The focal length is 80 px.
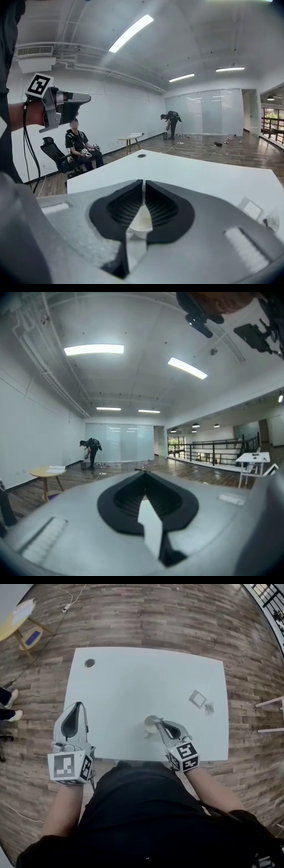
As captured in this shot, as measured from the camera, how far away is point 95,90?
6.876 ft

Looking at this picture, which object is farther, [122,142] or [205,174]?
[122,142]

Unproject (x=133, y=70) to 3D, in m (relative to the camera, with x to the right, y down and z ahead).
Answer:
(-0.365, -2.856, 2.741)

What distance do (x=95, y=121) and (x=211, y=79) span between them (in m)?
5.009

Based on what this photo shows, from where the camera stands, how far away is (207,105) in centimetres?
309.2

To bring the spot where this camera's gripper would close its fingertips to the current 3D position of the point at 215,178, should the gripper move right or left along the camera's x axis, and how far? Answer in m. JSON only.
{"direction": "right", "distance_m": 0.277}

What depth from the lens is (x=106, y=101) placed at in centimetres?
239.3

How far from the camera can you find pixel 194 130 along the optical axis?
12.574 ft

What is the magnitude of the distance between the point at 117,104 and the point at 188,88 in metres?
3.530

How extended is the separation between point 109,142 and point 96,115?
3.038 ft

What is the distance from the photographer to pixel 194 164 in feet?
1.178

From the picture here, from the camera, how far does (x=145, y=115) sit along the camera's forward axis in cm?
377.3

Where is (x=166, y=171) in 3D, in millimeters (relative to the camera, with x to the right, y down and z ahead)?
(106, 132, 352)

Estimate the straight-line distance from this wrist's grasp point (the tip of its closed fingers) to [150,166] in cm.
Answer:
32.1

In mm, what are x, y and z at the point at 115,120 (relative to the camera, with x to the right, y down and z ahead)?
(-904, -714, 2716)

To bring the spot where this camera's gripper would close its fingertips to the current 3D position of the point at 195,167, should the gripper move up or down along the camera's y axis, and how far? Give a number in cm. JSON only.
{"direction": "down", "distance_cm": 6.6}

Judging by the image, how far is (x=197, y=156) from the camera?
1.728 meters

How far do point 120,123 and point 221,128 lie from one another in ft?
14.286

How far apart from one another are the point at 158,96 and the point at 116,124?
311.4 cm

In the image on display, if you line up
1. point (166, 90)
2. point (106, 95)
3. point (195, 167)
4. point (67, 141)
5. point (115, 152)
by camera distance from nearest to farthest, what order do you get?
1. point (195, 167)
2. point (67, 141)
3. point (106, 95)
4. point (115, 152)
5. point (166, 90)

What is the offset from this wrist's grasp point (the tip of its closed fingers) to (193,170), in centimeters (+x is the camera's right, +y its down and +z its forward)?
(22.2, 7.4, 21.0)

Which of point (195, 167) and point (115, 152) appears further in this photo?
point (115, 152)

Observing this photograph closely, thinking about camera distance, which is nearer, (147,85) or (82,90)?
(82,90)

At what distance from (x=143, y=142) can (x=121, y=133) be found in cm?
113.3

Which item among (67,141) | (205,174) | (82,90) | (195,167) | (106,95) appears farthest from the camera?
(106,95)

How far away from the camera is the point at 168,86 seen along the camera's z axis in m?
4.077

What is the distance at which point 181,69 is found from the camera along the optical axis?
2868mm
